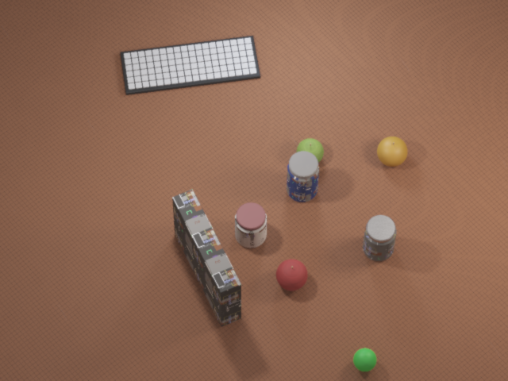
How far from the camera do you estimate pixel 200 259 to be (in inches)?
183.68

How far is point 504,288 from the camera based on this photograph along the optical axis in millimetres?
4809

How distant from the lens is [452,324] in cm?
476.2

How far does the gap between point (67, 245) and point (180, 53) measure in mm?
626

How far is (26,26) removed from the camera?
5.17m

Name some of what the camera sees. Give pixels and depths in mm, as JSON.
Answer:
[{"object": "ball", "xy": [364, 359], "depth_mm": 4656}]

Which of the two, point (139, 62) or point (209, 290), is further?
point (139, 62)

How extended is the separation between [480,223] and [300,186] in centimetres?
47.2

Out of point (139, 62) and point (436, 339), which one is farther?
point (139, 62)

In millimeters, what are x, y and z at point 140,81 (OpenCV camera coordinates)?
(-298, -287, 5072)

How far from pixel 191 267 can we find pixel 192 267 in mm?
16

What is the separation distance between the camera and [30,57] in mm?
5124

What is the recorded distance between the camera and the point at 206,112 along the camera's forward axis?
16.558 ft

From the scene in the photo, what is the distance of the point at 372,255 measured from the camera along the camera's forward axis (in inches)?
189.57

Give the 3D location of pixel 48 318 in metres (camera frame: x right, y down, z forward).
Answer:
(-0.509, 0.317, 4.762)

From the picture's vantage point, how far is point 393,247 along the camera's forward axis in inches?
189.45

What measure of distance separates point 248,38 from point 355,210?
1.897 ft
